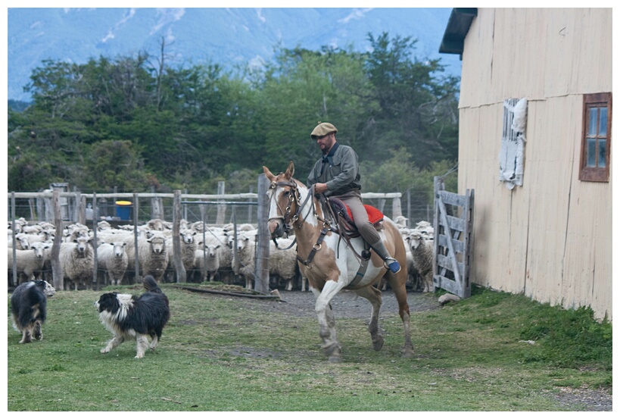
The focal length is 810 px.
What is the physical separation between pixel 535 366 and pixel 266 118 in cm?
3832

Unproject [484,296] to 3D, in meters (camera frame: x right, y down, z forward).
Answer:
(3.01, 1.50, 13.93)

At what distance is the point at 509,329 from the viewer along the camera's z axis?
37.4 feet

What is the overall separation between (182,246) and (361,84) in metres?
33.2

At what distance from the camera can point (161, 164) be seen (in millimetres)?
42188

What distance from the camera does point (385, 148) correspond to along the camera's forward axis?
41.6 meters

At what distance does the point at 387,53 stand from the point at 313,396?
4239cm

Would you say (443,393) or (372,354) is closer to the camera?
(443,393)

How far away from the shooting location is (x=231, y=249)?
19797 millimetres

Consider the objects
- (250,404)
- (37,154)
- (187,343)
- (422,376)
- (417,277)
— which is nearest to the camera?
(250,404)

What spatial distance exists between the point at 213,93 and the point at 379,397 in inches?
1646

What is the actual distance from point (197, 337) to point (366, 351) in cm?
229

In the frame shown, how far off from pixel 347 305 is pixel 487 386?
24.3ft

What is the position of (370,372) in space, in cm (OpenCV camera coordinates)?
(64, 173, 859)

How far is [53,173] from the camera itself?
3731 centimetres

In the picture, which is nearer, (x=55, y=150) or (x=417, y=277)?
(x=417, y=277)

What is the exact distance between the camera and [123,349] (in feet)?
31.3

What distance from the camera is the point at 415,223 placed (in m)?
28.6

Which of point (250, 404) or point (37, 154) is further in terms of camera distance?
point (37, 154)

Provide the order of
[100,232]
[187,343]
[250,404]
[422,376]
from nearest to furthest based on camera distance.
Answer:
1. [250,404]
2. [422,376]
3. [187,343]
4. [100,232]

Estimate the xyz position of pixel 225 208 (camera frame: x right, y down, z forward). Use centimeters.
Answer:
(-298, -3, 2839)

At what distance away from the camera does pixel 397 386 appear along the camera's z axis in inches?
309

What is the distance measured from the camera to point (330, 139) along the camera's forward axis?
9750mm
